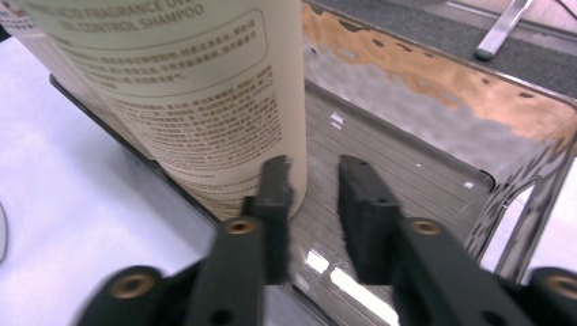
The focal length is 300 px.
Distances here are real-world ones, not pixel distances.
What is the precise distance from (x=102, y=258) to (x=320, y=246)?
0.15 metres

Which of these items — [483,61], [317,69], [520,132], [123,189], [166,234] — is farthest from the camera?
[483,61]

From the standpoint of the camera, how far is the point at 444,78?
17.7cm

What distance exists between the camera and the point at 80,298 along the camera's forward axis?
0.611 ft

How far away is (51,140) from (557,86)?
1.45 m

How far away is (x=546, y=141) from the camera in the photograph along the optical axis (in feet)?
0.53

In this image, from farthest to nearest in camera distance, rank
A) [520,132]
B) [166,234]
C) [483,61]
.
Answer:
1. [483,61]
2. [166,234]
3. [520,132]

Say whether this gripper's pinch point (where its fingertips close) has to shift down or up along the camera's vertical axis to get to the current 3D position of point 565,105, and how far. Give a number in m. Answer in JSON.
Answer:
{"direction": "up", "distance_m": 0.037}

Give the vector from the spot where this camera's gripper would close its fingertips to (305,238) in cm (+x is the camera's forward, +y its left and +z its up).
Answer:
(8.3, -0.3, -4.1)

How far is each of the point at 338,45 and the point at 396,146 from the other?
0.09 meters

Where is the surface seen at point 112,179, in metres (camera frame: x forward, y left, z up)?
(0.230, 0.137, -0.013)

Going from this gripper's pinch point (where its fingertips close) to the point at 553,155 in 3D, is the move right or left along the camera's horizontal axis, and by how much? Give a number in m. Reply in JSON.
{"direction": "right", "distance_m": 0.121}

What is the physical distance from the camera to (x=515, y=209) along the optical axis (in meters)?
0.19

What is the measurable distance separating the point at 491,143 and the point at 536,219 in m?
0.09

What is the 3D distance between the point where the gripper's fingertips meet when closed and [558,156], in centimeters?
12.0

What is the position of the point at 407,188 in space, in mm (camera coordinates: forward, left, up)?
(208, -85, -17)

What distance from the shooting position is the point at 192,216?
8.21 inches

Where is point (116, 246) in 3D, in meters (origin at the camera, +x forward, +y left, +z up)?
(0.202, 0.118, -0.057)

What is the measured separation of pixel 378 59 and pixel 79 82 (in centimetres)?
17.8

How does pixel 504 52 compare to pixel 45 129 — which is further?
pixel 504 52

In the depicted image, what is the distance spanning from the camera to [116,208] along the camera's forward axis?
0.22 metres

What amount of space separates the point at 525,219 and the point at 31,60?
44.4cm

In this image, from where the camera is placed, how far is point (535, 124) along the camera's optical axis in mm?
161

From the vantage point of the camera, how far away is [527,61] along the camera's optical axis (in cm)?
112.5

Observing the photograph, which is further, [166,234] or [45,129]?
[45,129]

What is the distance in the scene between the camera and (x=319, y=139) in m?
0.23

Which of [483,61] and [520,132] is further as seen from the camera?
[483,61]
